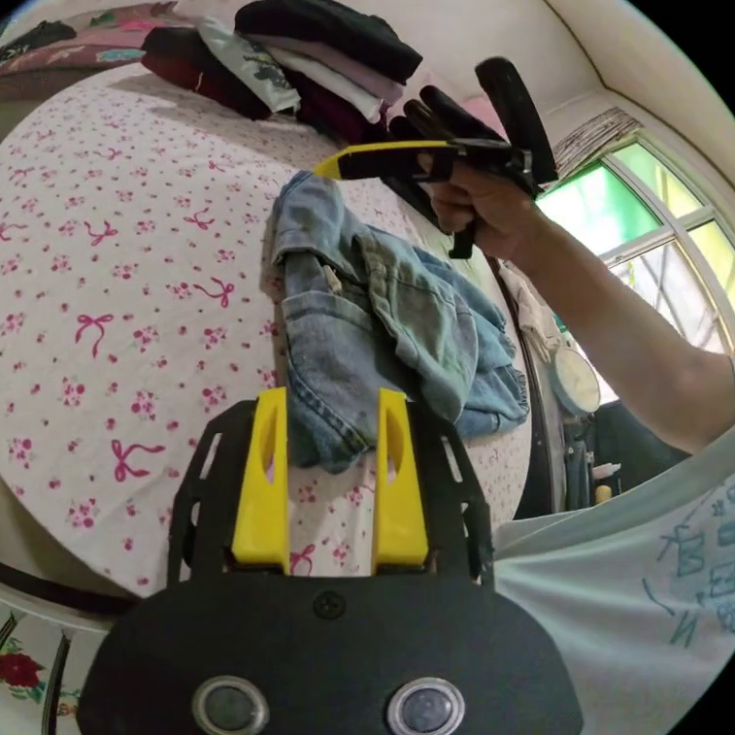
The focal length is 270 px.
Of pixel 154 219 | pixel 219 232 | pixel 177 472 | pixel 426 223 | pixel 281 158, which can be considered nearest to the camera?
pixel 177 472

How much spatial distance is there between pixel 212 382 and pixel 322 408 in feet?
0.269

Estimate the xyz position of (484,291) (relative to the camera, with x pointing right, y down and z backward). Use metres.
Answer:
(0.368, -0.238, -0.808)

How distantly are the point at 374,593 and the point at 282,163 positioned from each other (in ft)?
1.567

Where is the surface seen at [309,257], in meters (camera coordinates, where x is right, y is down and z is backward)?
(-0.052, -0.103, -0.242)

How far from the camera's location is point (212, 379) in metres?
0.174

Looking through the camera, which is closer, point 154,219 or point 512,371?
point 154,219

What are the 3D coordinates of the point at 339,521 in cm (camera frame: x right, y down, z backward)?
(-2.1, 12.8, -20.5)

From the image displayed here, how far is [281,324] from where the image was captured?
9.22 inches

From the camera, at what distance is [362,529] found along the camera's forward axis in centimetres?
21.7

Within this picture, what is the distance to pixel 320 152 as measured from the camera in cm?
44.0

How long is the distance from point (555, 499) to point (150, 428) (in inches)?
40.63

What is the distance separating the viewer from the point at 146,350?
0.478ft

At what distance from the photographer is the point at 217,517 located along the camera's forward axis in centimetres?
6.0

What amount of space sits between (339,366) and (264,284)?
0.110 meters

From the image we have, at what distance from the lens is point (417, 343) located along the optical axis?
28.1cm

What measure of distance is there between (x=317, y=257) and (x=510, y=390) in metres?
0.472

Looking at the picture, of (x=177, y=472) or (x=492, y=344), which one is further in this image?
(x=492, y=344)

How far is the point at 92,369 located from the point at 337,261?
0.731ft

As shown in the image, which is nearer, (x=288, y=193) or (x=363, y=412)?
(x=363, y=412)

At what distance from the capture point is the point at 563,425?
106.5 centimetres

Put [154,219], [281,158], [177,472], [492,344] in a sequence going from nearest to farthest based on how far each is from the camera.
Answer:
[177,472] < [154,219] < [281,158] < [492,344]

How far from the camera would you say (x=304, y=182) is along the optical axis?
0.914ft
